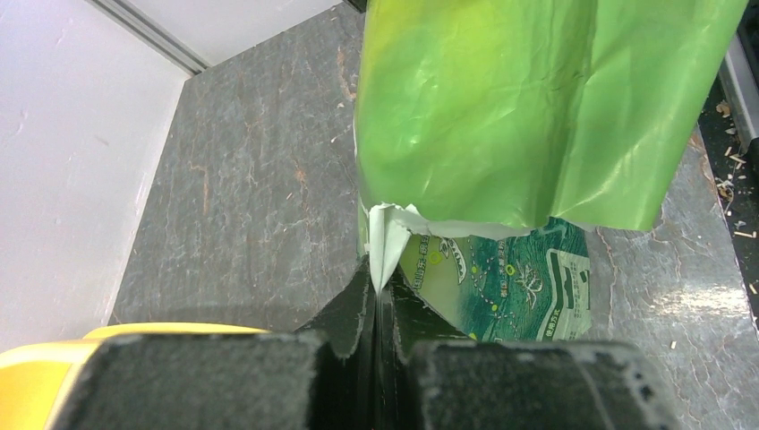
(1) How far away from the fingertips is the bag seen at (385, 237), in centimeters? No need to be exact. Tell me briefly.
Solution: Roughly 4 centimeters.
